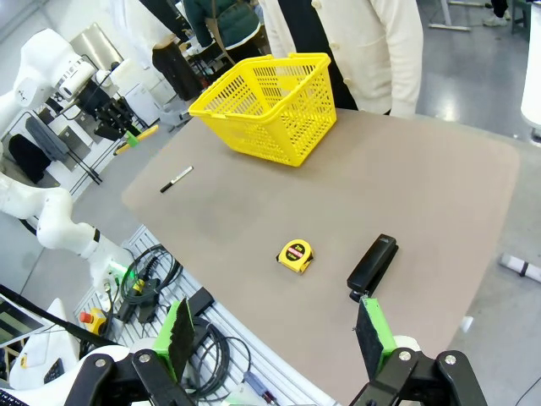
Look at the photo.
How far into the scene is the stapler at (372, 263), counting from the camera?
Around 464 mm
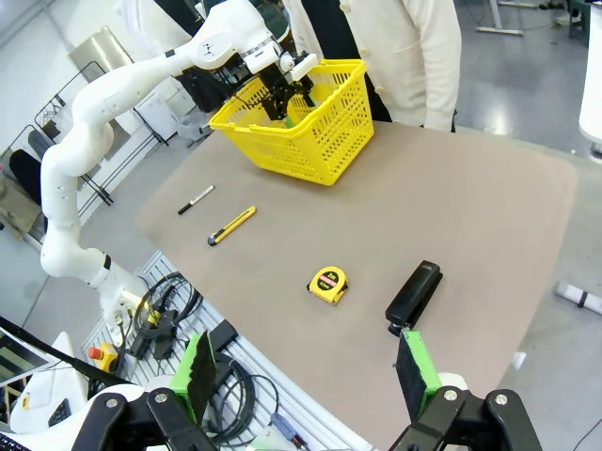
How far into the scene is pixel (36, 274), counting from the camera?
Around 3541 mm
